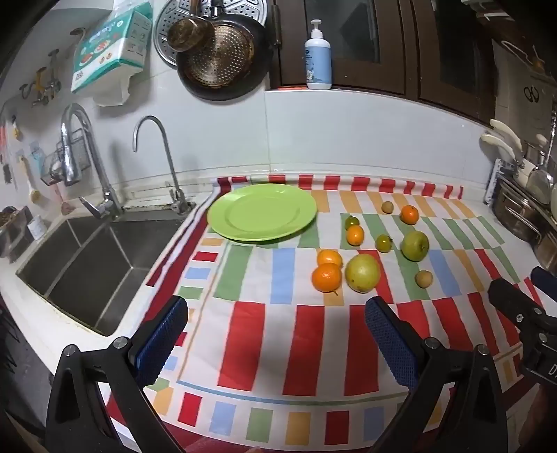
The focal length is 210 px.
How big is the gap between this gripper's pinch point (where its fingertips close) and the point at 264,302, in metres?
0.148

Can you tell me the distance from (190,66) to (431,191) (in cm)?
68.3

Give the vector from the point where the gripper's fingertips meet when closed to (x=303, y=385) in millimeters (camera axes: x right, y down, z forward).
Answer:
(28, 117, 48)

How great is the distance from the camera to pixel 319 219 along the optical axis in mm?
418

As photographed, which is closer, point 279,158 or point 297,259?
point 297,259

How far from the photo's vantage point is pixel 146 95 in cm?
40.5

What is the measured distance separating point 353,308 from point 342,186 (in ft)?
1.132

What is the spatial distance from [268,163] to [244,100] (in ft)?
0.571

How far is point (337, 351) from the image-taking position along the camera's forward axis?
208 mm

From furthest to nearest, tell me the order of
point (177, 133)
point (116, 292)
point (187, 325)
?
point (116, 292) → point (177, 133) → point (187, 325)

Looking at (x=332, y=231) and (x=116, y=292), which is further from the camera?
(x=116, y=292)

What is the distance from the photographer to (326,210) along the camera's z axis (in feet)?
1.445

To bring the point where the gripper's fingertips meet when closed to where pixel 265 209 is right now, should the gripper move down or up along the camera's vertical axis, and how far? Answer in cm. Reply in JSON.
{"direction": "up", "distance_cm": 9.2}

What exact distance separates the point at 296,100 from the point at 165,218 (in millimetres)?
434

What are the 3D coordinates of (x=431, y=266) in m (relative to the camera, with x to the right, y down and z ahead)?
(0.262, 0.049, 0.288)

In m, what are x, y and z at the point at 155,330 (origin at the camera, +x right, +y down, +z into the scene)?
(-0.050, 0.038, 0.072)

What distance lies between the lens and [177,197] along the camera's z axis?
0.486m

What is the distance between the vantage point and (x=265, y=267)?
1.040 ft

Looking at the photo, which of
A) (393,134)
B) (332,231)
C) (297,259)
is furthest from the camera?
(393,134)

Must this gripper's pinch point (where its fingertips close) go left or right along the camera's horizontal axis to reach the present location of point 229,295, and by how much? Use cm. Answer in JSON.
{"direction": "left", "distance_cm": 6.2}

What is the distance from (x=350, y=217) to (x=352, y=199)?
123 millimetres

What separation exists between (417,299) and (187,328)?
31.4 centimetres

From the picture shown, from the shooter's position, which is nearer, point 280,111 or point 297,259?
point 297,259

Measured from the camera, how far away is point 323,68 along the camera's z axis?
1.192 ft

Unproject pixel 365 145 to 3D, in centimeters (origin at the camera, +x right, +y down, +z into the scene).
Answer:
(22.0, -22.4, 45.9)

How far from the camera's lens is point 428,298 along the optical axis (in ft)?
0.792

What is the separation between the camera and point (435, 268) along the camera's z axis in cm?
28.4
